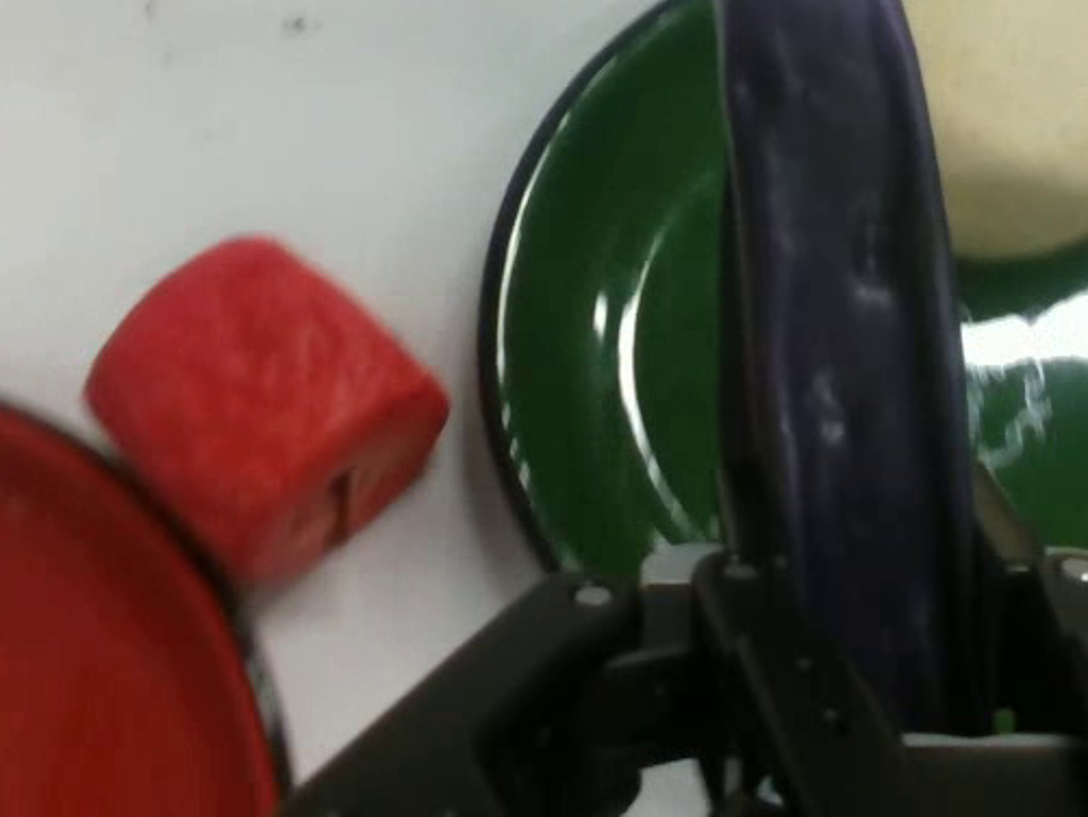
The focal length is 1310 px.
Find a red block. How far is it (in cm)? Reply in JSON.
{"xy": [268, 407], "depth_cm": 27.8}
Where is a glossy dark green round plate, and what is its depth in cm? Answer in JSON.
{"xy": [591, 342], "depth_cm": 32.4}
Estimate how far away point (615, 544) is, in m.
0.304
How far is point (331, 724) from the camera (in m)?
0.308
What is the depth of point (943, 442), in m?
0.156
